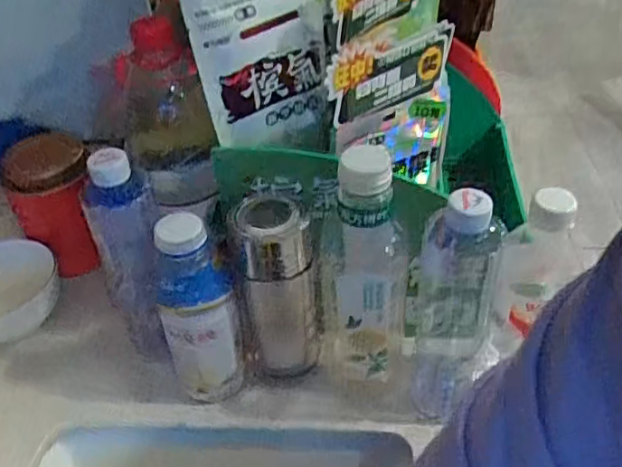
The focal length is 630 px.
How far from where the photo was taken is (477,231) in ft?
1.49

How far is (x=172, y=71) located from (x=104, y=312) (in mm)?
300

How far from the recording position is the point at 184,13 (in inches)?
19.08

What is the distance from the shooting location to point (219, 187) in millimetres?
546

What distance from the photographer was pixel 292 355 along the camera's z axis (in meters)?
0.59

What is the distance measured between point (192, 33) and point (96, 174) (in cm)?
13.8

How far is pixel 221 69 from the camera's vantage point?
513 millimetres

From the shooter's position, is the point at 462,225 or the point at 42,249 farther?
the point at 42,249

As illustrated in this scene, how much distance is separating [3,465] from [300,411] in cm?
27.2

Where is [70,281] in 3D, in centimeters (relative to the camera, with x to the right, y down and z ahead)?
(-28.6, 5.7, 74.9)

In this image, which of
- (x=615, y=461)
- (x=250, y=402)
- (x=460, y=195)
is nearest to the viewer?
(x=615, y=461)

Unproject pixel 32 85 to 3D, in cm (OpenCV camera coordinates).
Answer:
(-43.1, -22.9, 97.8)

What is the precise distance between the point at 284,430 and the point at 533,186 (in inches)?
89.66

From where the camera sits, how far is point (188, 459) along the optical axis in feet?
2.00

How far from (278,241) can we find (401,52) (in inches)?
7.01

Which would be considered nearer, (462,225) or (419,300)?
(462,225)

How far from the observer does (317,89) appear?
1.800ft

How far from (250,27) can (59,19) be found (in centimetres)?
51.1

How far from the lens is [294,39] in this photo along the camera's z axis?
1.713 ft

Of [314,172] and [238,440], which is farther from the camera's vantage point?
[238,440]

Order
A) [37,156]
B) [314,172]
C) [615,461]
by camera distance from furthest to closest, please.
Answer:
[37,156] → [314,172] → [615,461]

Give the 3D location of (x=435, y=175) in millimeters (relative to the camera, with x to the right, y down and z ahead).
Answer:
(116, -54, 585)

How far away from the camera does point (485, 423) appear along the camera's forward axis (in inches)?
12.08
